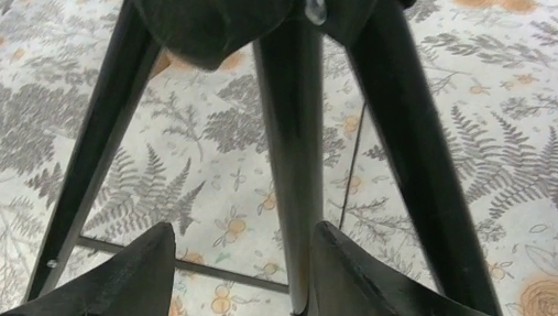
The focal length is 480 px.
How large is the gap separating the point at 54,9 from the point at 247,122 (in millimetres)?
302

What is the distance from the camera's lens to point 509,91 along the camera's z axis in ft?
1.343

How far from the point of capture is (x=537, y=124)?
0.387m

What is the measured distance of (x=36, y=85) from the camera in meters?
0.465

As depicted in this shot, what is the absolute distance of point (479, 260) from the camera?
11.3cm

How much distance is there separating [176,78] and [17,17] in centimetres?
24.3

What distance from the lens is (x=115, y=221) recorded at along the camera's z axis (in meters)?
0.362

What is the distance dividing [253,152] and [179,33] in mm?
314

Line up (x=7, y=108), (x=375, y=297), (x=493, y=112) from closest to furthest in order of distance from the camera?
(x=375, y=297), (x=493, y=112), (x=7, y=108)

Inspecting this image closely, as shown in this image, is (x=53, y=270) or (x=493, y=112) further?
(x=493, y=112)

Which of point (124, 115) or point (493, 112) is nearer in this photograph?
point (124, 115)

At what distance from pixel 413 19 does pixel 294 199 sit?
0.354 m

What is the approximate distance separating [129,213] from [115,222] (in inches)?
0.52

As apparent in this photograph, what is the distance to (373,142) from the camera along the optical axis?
1.276ft

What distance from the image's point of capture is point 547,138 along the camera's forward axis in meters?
0.379

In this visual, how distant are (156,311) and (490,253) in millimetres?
270

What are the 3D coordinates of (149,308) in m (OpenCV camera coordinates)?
(-0.031, 0.036, 0.109)

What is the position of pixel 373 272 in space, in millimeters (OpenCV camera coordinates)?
(20, 24, 101)

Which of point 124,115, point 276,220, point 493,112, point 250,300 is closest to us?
point 124,115

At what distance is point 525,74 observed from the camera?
1.378 feet

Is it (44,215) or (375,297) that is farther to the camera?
(44,215)

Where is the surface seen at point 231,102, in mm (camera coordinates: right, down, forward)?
(-43, -49, 427)

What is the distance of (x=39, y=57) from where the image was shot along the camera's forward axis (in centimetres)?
49.0
